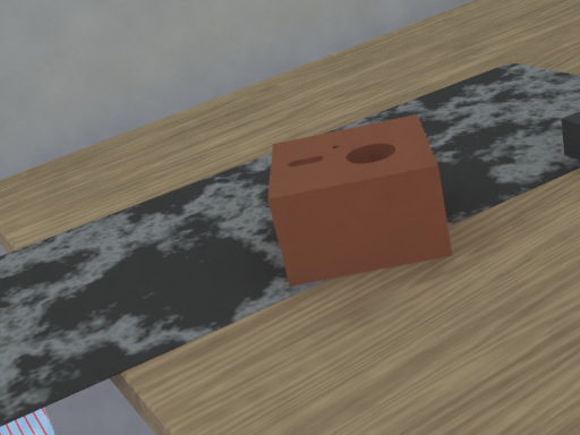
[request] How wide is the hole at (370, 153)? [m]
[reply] ~0.033m.
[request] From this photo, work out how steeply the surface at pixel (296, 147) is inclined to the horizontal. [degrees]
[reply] ~0°.
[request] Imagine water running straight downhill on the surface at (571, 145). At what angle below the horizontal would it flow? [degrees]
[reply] ~90°.
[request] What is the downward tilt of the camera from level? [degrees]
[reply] ~24°.
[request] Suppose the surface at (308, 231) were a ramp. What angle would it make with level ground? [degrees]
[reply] ~90°.
